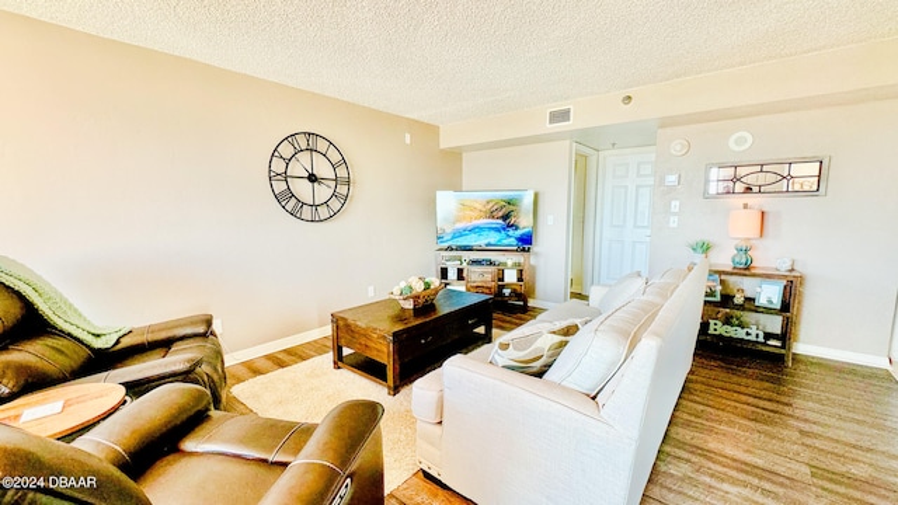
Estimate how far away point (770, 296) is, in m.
3.019
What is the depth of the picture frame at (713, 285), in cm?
317.4
